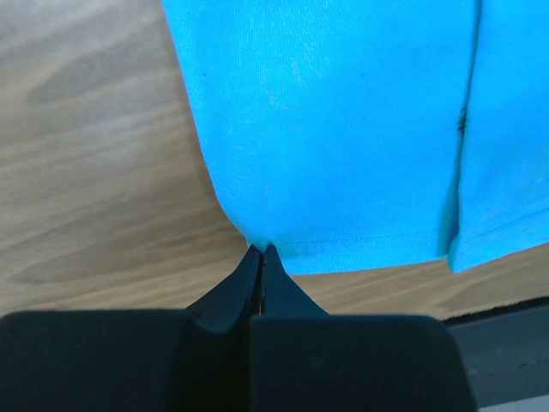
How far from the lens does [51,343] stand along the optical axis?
3.2 centimetres

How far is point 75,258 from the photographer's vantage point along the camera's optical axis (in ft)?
0.489

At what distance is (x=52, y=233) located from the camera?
0.140 metres

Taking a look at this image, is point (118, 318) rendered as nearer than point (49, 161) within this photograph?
Yes

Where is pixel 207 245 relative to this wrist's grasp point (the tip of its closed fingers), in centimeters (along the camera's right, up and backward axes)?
(-2.5, 0.3, -0.1)

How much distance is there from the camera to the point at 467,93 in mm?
117

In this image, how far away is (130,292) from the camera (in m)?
0.164

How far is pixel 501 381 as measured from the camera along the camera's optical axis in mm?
249

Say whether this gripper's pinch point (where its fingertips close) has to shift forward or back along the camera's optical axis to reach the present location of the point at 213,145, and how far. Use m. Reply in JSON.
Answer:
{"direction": "back", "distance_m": 0.029}

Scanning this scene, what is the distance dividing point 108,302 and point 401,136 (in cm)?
15.7

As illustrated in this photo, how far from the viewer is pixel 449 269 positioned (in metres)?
0.161

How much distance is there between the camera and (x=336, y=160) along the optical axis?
0.128 m

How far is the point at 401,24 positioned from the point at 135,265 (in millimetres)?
143

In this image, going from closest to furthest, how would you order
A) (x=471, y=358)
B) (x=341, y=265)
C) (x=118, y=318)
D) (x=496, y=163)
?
(x=118, y=318) → (x=496, y=163) → (x=341, y=265) → (x=471, y=358)

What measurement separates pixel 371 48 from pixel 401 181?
0.174 ft

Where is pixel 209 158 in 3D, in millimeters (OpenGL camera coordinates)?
(-25, 19, -123)

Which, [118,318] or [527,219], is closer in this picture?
[118,318]

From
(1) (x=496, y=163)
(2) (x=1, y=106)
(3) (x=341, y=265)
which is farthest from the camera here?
(3) (x=341, y=265)

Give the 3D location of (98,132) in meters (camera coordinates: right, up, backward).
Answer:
(-0.062, 0.027, -0.116)

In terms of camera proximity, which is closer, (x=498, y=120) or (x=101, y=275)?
(x=498, y=120)

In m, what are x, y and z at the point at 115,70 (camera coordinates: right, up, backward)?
(-0.051, 0.044, -0.105)

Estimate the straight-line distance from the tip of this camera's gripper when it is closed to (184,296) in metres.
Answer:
0.051

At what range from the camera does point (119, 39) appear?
0.328 ft

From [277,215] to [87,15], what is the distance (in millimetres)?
91

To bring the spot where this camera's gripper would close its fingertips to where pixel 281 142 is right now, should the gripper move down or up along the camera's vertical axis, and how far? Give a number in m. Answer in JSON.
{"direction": "up", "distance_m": 0.043}

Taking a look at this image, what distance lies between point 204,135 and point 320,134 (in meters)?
0.041
